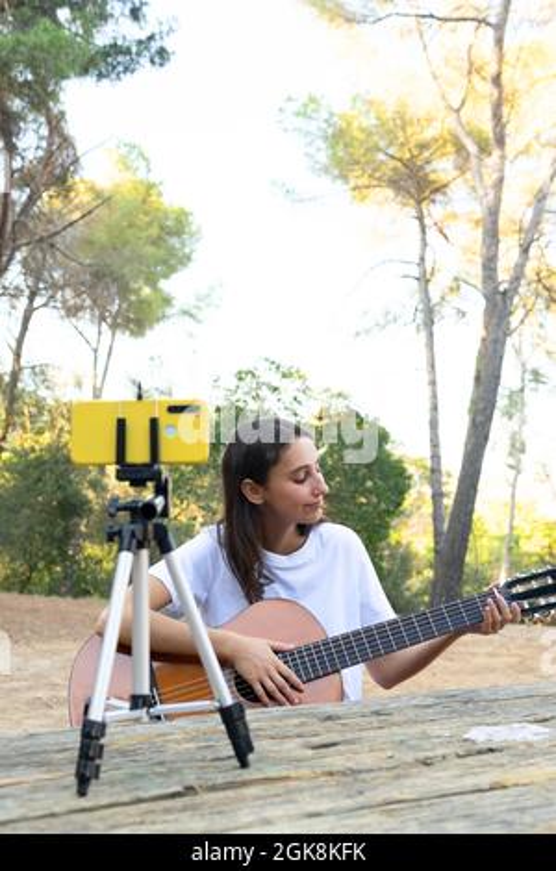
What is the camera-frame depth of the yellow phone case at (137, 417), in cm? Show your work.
Edges: (70, 433), (210, 430)
True size across the line of sight ≈ 16.8 cm
Size in the image = √((210 − 70)² + (433 − 430)²) = 140 px
Focal length ≈ 1150 px
Depth = focal length × true size / size in the image = 1150 × 16.8 / 140 = 138.0 cm
